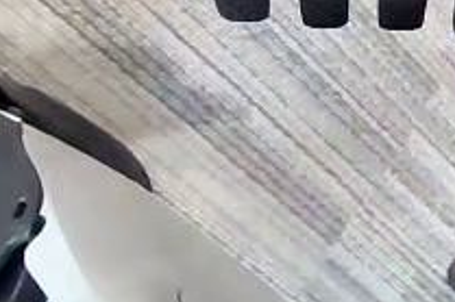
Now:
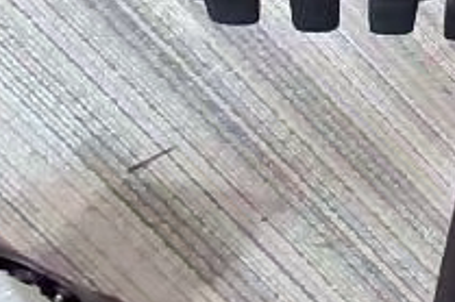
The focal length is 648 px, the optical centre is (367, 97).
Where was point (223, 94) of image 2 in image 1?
out of view
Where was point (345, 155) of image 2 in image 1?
out of view
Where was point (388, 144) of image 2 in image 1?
out of view
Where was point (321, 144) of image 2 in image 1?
out of view
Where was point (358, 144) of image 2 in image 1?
out of view
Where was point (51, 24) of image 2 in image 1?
out of view
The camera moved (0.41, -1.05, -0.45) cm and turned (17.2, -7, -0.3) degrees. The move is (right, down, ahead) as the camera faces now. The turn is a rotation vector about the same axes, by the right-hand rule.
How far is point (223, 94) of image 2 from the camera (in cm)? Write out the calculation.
Match in image 1: out of view, so can't triangulate
Depth by eye: about 46.5 cm
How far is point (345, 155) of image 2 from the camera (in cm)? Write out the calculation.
Match in image 1: out of view, so can't triangulate
Depth by eye: about 48.1 cm
